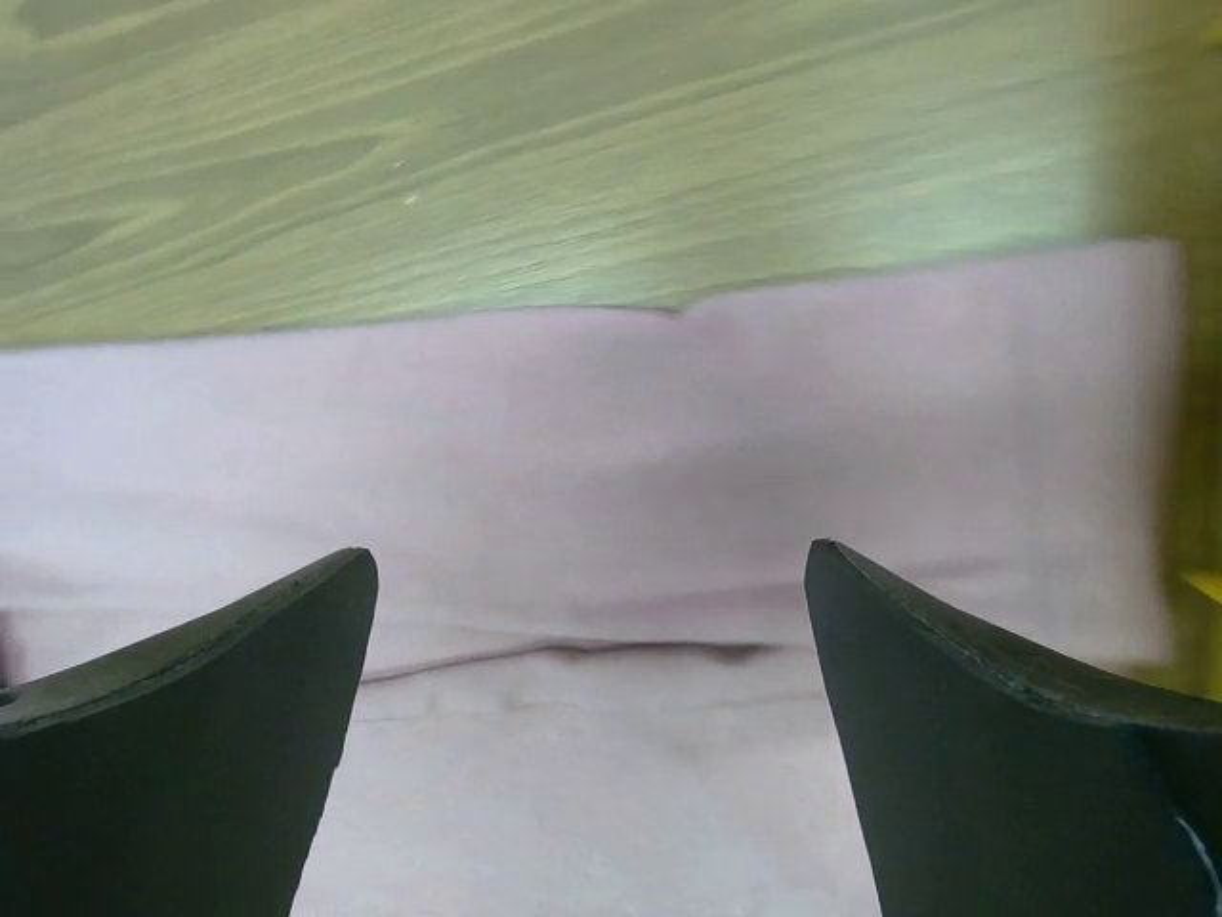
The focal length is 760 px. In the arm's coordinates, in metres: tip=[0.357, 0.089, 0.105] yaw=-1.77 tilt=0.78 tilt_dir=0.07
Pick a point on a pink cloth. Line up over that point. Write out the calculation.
Pink cloth: pixel (596, 482)
Spot straight below the gripper: (664, 495)
Gap right in the picture: about -0.021 m
Gap up in the picture: about 0.003 m
Picture right, in the arm's axes = (cos(yaw), sin(yaw)) = (cos(-1.77), sin(-1.77)) = (-0.198, -0.980)
Picture up, in the arm's axes = (-sin(yaw), cos(yaw)) = (0.980, -0.198)
Move = gap right * picture right + gap up * picture up = -0.021 * (-0.198, -0.980) + 0.003 * (0.980, -0.198) = (0.007, 0.020) m
New position = tip + move = (0.357, 0.089) + (0.007, 0.020) = (0.364, 0.109) m
Distance to move = sqrt(0.007^2 + 0.020^2) = 0.021 m
Lined up before the move (within 0.02 m)? 0.021 >= 0.02, so no
